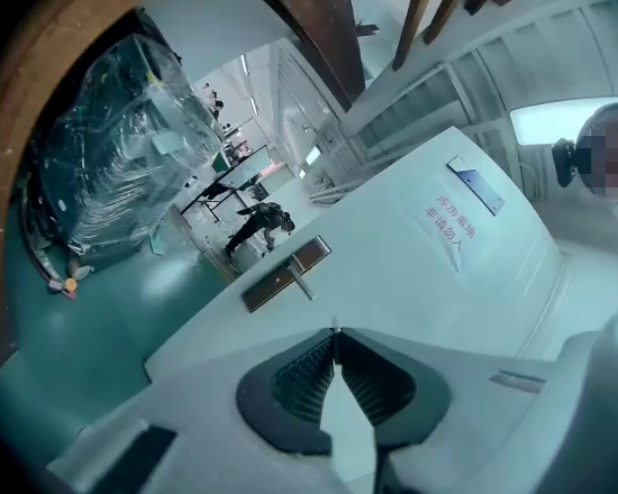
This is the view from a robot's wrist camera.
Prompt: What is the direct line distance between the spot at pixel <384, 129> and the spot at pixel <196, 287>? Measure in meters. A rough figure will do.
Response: It's about 2.62 m.

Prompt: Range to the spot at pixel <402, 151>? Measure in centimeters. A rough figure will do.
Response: Close to 134 cm.

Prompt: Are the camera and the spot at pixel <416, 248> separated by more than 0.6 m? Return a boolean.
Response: False

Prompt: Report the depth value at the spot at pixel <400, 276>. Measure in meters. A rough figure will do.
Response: I'd say 0.46 m.

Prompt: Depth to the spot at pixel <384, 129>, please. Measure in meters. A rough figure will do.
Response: Estimated at 1.61 m.

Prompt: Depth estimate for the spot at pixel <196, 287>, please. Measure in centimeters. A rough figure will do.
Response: That's 148 cm.

